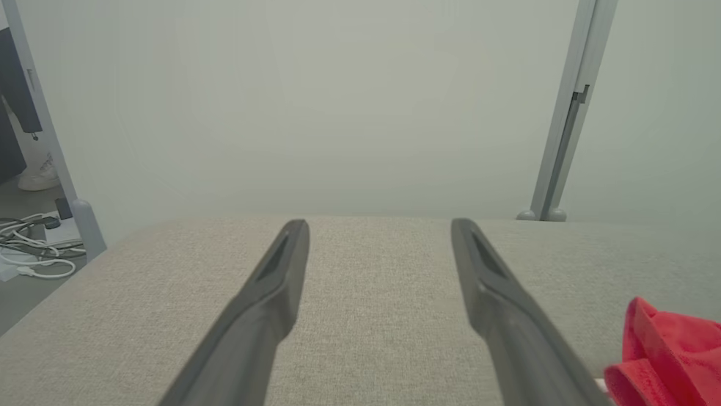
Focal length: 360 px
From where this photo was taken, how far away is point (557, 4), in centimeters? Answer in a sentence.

The depth of point (557, 4) is 58.7 cm.

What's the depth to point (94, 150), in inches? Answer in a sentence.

Point (94, 150) lies at roughly 29.9 in from the camera.

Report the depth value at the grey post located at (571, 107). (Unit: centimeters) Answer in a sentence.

Measured from the camera, the grey post located at (571, 107) is 66.8 cm away.

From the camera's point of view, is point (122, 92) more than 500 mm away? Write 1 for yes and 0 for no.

1

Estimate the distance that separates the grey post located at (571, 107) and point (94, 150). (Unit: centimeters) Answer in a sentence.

Going straight from the grey post located at (571, 107) to point (94, 150) covers 96.3 cm.

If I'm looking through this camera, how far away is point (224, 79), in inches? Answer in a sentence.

Relative to the camera, point (224, 79) sits at a depth of 26.8 in.

